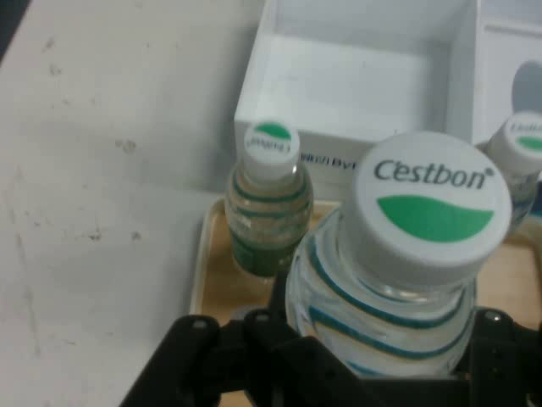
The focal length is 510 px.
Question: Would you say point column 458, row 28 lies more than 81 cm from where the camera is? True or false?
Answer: False

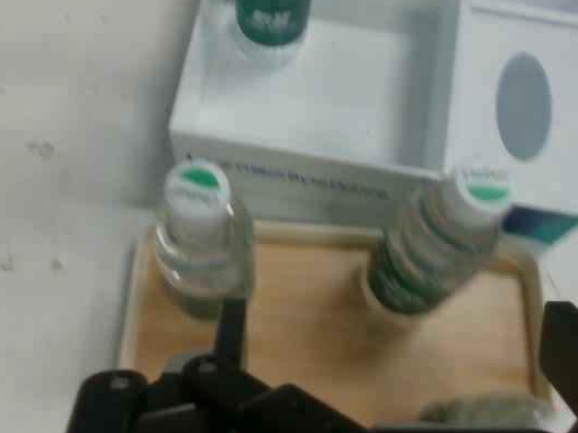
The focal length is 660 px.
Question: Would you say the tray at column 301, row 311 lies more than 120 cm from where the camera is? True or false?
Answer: False

